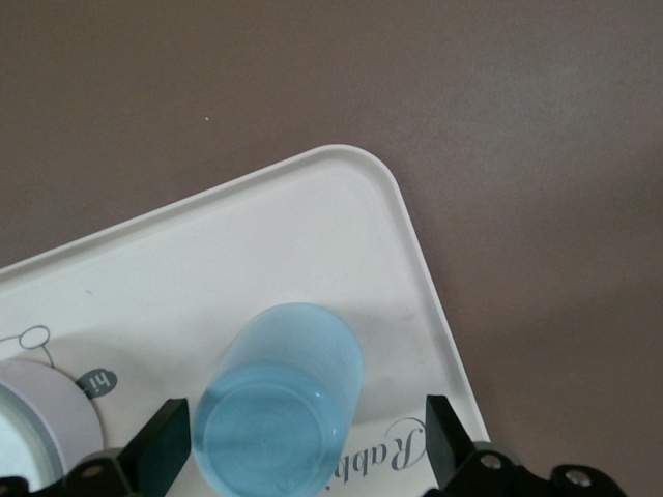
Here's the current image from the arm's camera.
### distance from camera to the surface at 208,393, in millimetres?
about 137 millimetres

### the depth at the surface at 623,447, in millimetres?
about 219 millimetres

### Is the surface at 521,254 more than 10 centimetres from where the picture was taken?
yes

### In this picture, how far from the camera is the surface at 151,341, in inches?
about 8.9 inches

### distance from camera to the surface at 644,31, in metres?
about 0.214 metres

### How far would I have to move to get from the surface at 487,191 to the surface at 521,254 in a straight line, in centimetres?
about 3.9 centimetres

